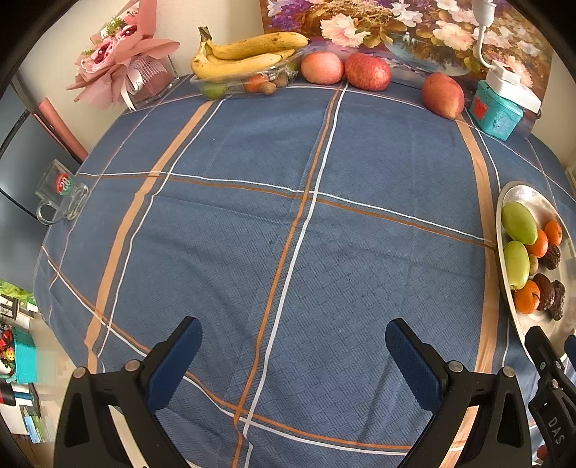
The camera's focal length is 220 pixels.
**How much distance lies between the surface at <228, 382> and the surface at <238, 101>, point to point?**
about 38.4 cm

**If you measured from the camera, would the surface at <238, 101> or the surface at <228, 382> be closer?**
the surface at <228, 382>

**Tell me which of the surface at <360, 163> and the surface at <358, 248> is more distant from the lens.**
the surface at <360, 163>

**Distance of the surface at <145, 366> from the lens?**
about 6.2 cm

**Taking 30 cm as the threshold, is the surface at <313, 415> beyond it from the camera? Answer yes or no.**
no

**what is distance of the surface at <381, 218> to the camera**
about 19.2 cm

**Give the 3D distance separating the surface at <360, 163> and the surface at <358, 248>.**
about 9.9 cm

